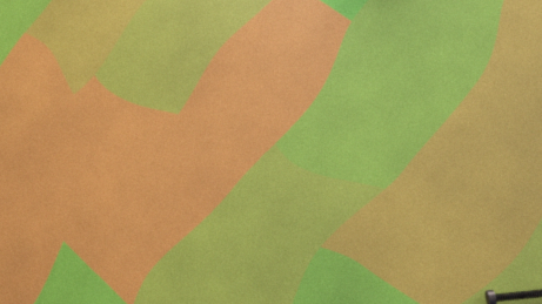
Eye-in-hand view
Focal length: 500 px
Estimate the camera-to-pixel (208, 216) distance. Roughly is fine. Roughly 206 mm
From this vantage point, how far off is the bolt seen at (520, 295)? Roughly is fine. Roughly 171 mm
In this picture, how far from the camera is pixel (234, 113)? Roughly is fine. Roughly 219 mm
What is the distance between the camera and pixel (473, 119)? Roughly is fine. Roughly 198 mm
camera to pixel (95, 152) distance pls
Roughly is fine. Roughly 227 mm
